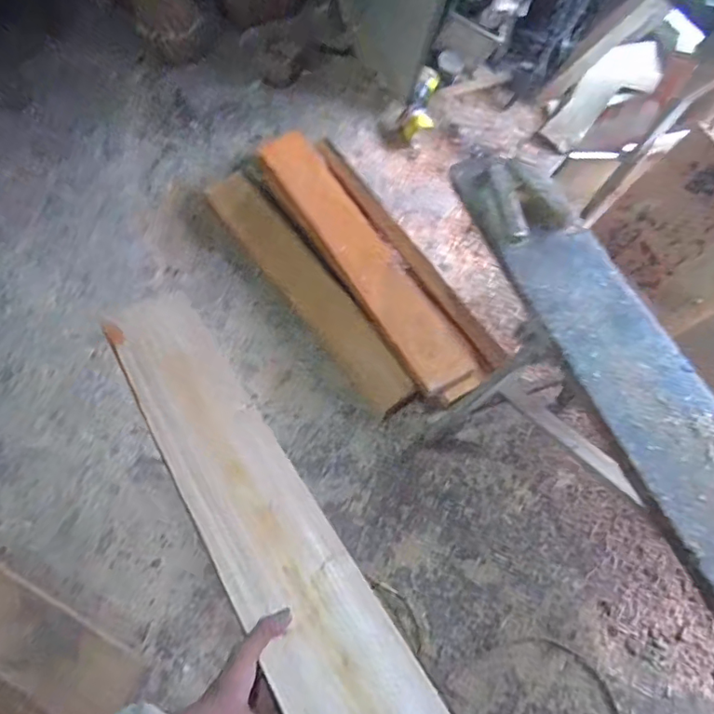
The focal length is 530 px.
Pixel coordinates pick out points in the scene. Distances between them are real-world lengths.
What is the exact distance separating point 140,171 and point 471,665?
1896 millimetres

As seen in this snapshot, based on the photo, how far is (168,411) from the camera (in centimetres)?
83.5

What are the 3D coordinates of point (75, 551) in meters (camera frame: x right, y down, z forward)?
(-0.721, 0.499, 1.336)

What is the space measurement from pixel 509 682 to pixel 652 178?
1.51 metres

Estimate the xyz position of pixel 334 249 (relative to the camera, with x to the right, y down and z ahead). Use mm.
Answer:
(-74, -348, 1732)

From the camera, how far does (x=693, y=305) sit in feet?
5.17

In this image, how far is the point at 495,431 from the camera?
61.06 inches

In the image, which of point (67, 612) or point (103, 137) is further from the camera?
point (103, 137)

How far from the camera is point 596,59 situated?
200.1 cm

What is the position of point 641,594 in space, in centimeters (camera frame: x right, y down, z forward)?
(72.9, 60.9, 137.6)

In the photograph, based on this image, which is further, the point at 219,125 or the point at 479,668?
the point at 219,125

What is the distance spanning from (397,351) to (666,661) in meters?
1.03

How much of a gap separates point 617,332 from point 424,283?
2.342 feet

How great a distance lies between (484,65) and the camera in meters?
2.10

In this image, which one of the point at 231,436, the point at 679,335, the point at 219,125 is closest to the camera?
the point at 231,436

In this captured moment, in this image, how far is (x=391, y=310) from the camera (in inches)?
64.36

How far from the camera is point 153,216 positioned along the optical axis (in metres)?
1.83

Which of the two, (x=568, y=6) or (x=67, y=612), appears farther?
(x=568, y=6)

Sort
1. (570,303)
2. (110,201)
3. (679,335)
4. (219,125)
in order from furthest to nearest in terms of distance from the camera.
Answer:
(219,125) > (110,201) > (679,335) > (570,303)

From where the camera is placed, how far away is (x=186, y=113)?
207.4 cm

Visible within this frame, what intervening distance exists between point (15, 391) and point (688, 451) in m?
1.67

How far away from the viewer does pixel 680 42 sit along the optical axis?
78.28 inches

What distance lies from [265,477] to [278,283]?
1069 mm
